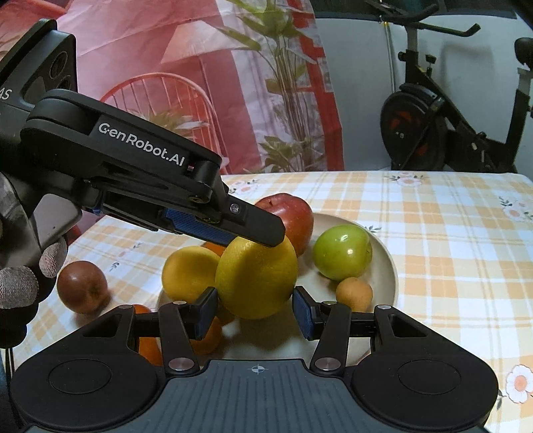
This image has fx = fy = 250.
required jaw opening for the big lemon at (256,277): 5cm
foreground pick, the green round fruit at (343,250) vs the red apple at (295,212): the green round fruit
